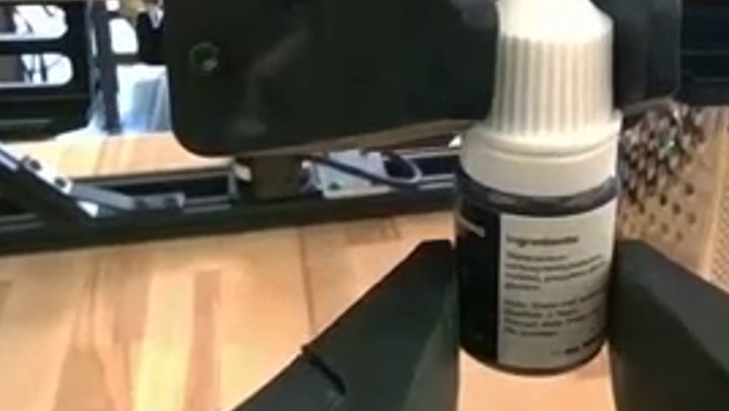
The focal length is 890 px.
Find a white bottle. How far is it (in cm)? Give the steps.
Pixel: (534, 240)
Endpoints: (459, 149), (617, 156)
Size in the image = √((617 − 459)² + (156 − 149)²) = 158 px
Physical size ≈ 1.7 cm
Distance from the camera = focal length × physical size ÷ size in the image = 890 × 1.7 ÷ 158 = 9.6 cm
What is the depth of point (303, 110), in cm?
12.2
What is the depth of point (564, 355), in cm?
10.0
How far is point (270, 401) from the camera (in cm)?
6.7
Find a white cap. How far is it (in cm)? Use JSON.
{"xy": [539, 153], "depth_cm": 9.1}
